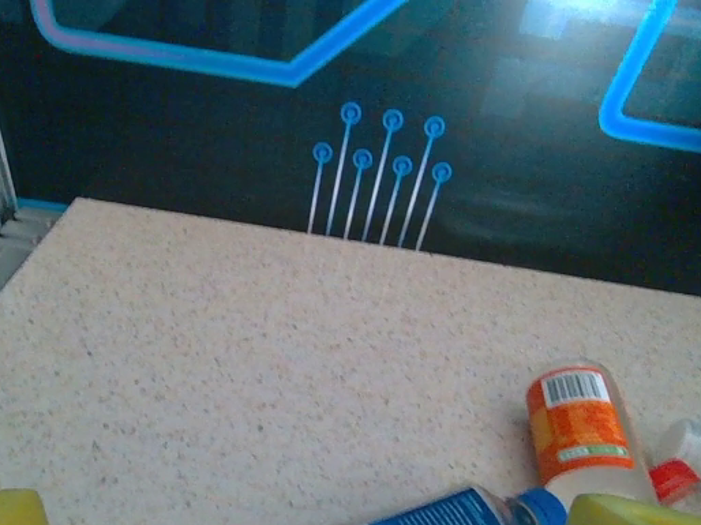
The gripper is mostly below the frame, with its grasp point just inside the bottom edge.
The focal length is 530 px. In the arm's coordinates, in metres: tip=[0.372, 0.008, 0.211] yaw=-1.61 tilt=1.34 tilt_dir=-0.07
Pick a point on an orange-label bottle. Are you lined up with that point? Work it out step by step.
Orange-label bottle: at (578, 423)
Where the gripper would land if it went straight down: below the image
Gap right in the image ≈ 0.188 m
Gap up in the image ≈ 0.158 m
Image right, in the arm's axes = (cos(yaw), sin(yaw)) = (cos(-1.61), sin(-1.61)) = (-0.039, -0.999)
Image up, in the arm's axes = (-sin(yaw), cos(yaw)) = (0.999, -0.039)
Move = gap right × image right + gap up × image up = 0.188 × (-0.039, -0.999) + 0.158 × (0.999, -0.039) = (0.151, -0.194) m
Target = tip + move = (0.372, 0.008) + (0.151, -0.194) = (0.523, -0.186) m
Length of the move = √(0.151² + (-0.194)²) = 0.246 m
Lined up (within 0.02 m)? 0.246 ≥ 0.02, so no
